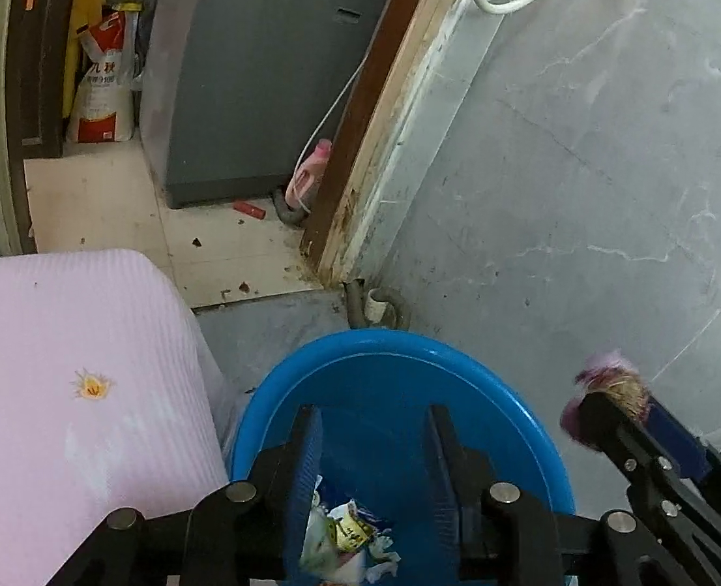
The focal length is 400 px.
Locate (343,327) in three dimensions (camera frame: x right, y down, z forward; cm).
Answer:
(-4.0, 7.9, 92.0)

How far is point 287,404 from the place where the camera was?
0.852 feet

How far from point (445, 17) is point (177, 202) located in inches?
31.90

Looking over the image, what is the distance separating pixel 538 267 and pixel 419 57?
0.433m

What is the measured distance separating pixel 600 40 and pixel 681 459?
2.067 ft

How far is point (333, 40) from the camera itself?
2.899 feet

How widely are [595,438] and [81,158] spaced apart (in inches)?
57.71

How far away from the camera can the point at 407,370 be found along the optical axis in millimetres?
338

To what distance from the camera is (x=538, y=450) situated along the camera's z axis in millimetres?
306

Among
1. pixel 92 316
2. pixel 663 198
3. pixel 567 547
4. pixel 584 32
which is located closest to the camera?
pixel 567 547

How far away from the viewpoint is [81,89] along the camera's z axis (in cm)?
98.9

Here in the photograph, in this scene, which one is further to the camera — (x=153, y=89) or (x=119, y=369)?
(x=153, y=89)

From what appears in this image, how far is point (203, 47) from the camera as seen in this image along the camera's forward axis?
730 mm

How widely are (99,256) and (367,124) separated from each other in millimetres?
670

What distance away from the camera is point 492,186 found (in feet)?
2.291

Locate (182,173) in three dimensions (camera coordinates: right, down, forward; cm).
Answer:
(-46.7, -31.8, 94.4)

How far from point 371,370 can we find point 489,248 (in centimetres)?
48.6

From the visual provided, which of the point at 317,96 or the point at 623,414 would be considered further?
the point at 317,96

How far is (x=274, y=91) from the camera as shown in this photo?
91.1cm

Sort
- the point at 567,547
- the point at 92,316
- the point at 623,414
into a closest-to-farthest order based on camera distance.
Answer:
the point at 567,547, the point at 623,414, the point at 92,316

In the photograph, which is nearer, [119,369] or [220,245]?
[119,369]

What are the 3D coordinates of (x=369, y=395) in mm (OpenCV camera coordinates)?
(8, 93, 353)

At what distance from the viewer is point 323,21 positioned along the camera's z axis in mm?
826
